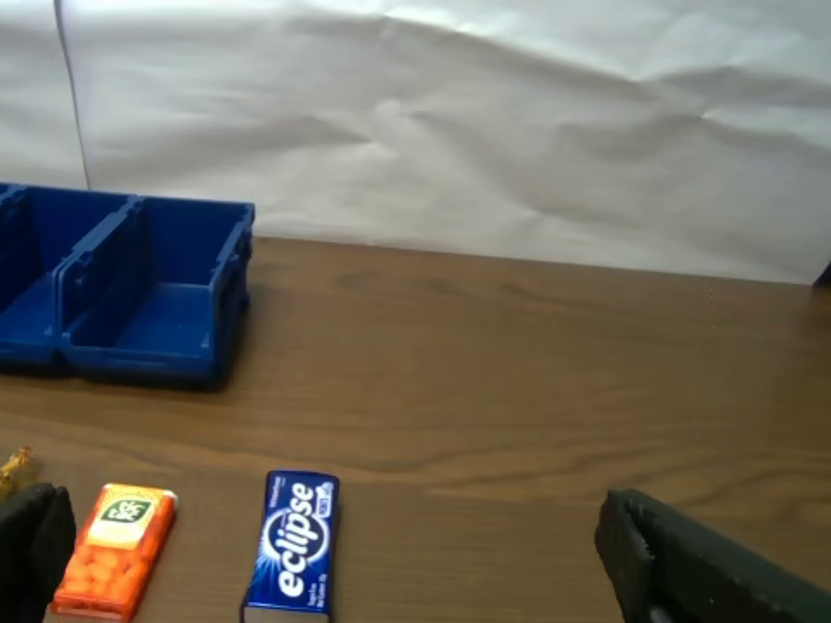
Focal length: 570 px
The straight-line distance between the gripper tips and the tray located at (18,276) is forty-five centimetres.
